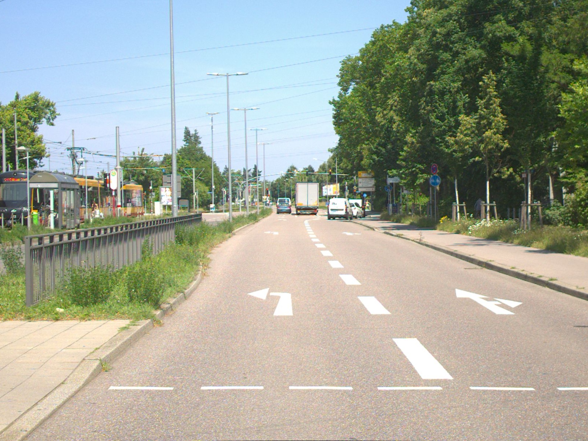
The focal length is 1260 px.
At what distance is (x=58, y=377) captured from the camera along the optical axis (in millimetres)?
10309

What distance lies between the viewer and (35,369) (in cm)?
1058

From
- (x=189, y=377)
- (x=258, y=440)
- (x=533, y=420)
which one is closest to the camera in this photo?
(x=258, y=440)

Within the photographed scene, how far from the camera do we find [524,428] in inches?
331

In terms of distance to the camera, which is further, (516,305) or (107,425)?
(516,305)

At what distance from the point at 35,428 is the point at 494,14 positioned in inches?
2226

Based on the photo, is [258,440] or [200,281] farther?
[200,281]

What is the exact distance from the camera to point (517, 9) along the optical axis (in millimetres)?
58714

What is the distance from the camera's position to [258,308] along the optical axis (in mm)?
17531

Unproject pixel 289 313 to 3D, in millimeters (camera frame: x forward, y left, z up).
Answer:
(16685, 66, -1224)

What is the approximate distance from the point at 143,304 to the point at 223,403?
6457 millimetres

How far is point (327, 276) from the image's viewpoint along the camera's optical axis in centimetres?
2507

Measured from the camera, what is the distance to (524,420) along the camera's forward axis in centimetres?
869

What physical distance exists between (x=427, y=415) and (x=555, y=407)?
1.10m

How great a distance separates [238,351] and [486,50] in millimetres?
48325

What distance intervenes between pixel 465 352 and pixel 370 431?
4.49 meters

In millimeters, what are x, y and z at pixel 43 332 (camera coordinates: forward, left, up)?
(13294, 2636, -1173)

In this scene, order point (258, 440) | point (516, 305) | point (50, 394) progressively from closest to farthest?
point (258, 440) < point (50, 394) < point (516, 305)

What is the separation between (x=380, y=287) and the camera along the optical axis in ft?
71.1

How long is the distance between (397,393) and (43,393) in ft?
8.92

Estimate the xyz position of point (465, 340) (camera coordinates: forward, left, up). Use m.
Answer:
(13.55, -1.85, -1.28)

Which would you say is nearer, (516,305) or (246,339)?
(246,339)

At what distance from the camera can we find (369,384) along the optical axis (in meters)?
10.4
